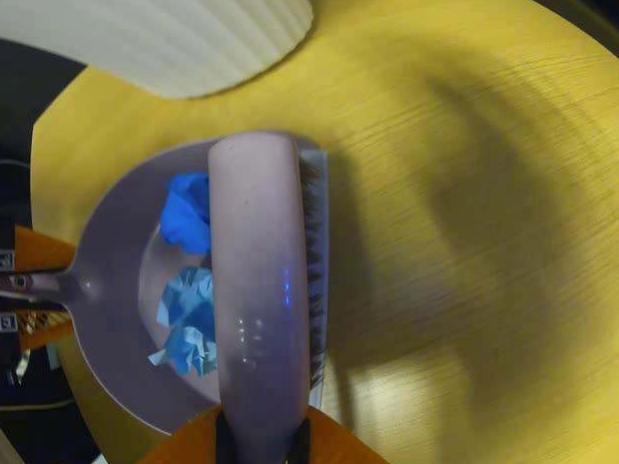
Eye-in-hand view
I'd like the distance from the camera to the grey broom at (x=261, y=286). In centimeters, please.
Around 10 centimeters.
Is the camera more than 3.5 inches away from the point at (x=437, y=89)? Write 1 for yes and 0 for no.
1
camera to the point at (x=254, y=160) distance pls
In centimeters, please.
Its depth is about 11 centimeters.
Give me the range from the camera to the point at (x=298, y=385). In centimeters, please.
It's 10 centimeters away.
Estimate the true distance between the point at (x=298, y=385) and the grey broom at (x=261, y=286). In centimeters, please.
It comes to 4 centimeters.
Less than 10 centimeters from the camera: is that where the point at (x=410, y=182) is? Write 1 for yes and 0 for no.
0
